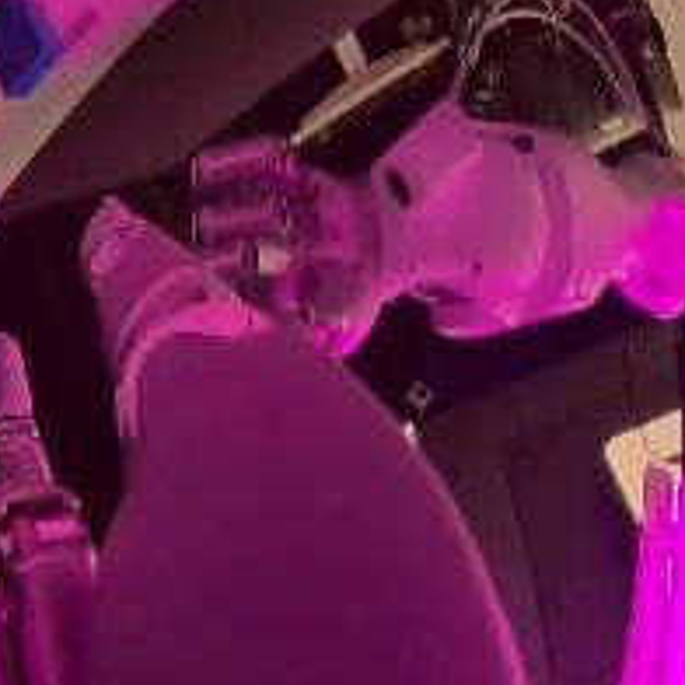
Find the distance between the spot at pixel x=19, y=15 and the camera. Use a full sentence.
From the lens, the spot at pixel x=19, y=15 is about 0.114 m away.

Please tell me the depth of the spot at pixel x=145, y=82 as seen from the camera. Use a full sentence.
The distance from the camera to the spot at pixel x=145, y=82 comes out to 0.301 m.

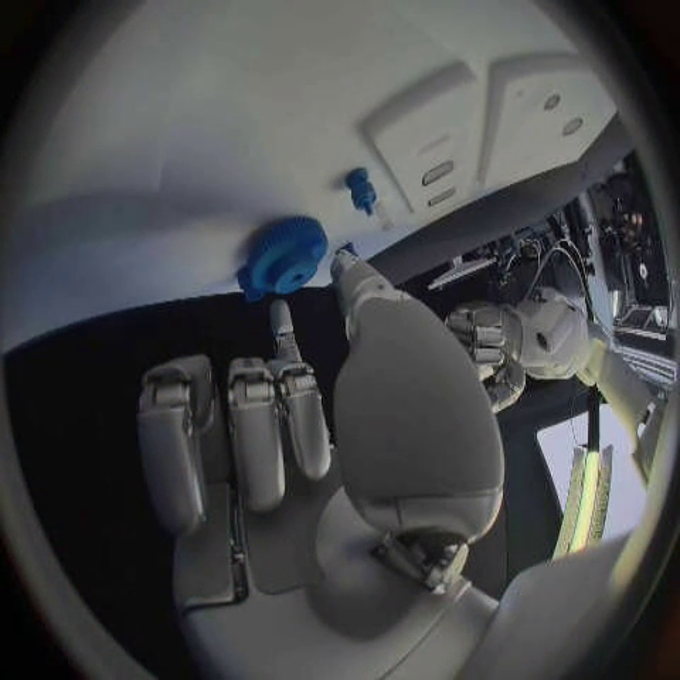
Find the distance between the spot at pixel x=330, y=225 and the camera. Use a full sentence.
From the lens, the spot at pixel x=330, y=225 is about 0.137 m away.

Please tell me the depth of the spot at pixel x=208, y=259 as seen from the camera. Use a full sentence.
The distance from the camera to the spot at pixel x=208, y=259 comes out to 0.107 m.

